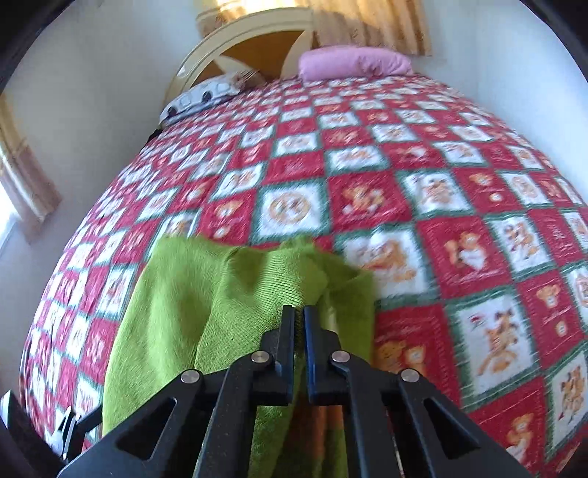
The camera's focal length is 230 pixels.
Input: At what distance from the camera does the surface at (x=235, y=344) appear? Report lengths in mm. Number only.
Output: 123
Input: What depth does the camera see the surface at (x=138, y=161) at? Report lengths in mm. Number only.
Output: 749
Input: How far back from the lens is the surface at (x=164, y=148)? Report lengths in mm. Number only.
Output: 715
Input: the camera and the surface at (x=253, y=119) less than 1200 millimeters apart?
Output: Yes
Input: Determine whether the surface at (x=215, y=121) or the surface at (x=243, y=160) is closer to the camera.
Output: surface at (x=243, y=160)
